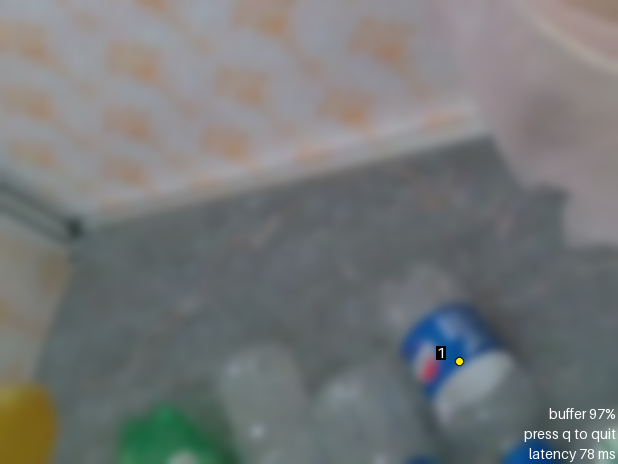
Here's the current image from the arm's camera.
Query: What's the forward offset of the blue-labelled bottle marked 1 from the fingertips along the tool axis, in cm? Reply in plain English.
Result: For the fingertips to be even with the blue-labelled bottle marked 1, the arm must advance 25.9 cm.
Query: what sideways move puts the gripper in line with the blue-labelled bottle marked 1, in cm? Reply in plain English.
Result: The left/right displacement of the blue-labelled bottle marked 1 relative to the tool tip is 3.4 cm to the right.
